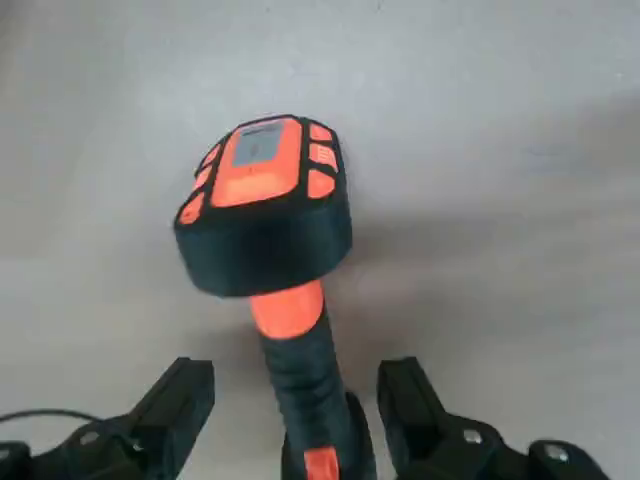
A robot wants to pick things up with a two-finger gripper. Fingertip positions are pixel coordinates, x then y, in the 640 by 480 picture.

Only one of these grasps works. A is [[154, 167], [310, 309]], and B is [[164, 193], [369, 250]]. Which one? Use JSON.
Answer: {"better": "B", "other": "blocked"}

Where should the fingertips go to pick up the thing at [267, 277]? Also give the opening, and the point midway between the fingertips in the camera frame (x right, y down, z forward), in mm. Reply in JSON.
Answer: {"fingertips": [[164, 213], [367, 187]], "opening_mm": 87, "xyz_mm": [-25, -18, 162]}

